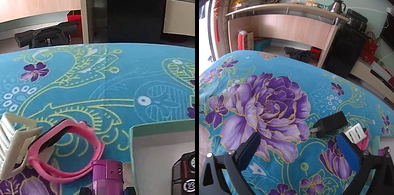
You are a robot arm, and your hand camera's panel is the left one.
Please tell me the depth of the black toy car near column 189, row 188 as seen from the camera. In mm, please. Digits only.
Answer: 116
What's the camera's distance to the white ribbed clip near column 11, row 146? In mm, please. Digits only.
Answer: 137
Looking at this photo, what's the depth of the pink wristband near column 66, row 156? In mm, please. Digits only.
Answer: 180
I want the one farther from the camera, the surface at column 58, row 2 or the surface at column 8, row 141.
Answer: surface at column 58, row 2
i need the depth for the surface at column 30, row 167
In mm, please. Digits only.
Answer: 173
I want to know how far the surface at column 31, row 24 is from the camera. In mm, please. Digits only.
Answer: 1487
What's farther from the viewpoint: the surface at column 171, row 112 or the surface at column 103, row 35?
Answer: surface at column 103, row 35
Camera distance of the surface at column 13, row 73? In mm, please. Digits only.
Answer: 283
